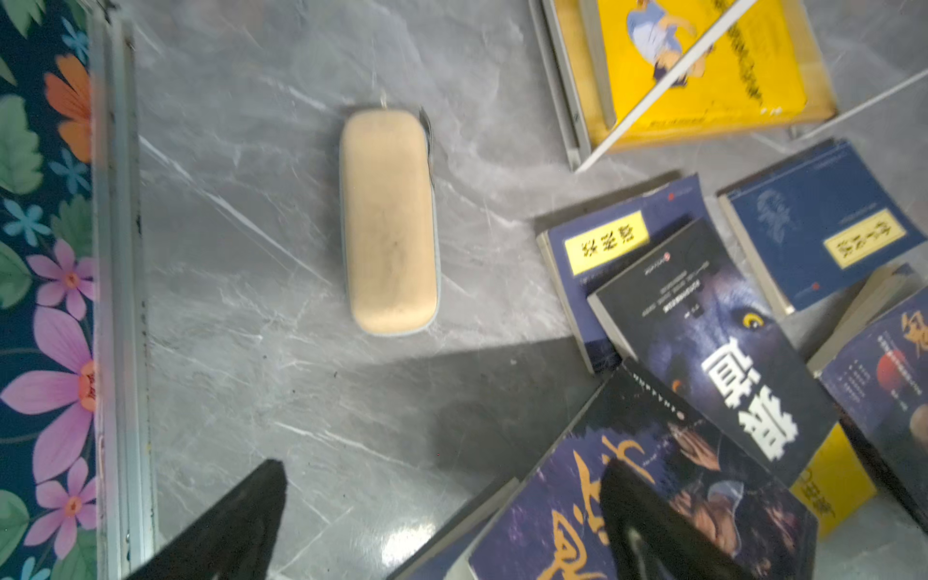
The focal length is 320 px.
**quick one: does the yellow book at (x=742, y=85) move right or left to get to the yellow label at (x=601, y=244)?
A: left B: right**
A: left

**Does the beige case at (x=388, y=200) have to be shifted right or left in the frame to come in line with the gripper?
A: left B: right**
B: right

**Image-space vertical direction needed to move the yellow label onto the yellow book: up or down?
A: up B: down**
A: up

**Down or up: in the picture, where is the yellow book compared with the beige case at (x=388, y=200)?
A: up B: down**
A: up

